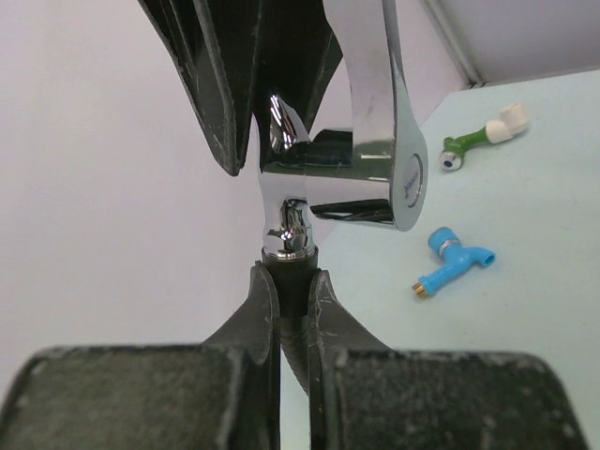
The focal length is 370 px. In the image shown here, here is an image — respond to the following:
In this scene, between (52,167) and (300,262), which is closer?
(300,262)

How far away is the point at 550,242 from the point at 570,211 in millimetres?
47

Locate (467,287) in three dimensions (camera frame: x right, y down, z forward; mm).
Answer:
(204, 74, 453)

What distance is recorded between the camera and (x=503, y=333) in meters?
0.386

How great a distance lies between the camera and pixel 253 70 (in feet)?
0.330

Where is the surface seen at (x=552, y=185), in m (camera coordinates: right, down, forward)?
(0.319, -0.055, 0.464)

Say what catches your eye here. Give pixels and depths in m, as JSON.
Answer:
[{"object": "chrome faucet", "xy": [323, 178], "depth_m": 0.111}]

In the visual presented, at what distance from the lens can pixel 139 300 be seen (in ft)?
2.123

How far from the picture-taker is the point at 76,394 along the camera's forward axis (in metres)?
0.035

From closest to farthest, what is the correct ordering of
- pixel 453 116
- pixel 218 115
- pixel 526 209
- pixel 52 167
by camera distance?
pixel 218 115 < pixel 526 209 < pixel 52 167 < pixel 453 116

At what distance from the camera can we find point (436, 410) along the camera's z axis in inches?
1.34

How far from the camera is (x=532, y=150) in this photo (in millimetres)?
523

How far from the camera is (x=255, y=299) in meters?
0.108

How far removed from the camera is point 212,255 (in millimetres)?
684

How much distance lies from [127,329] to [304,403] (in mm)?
349

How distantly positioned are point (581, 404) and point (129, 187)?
63.7 cm

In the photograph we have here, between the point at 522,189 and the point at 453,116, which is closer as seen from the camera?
the point at 522,189
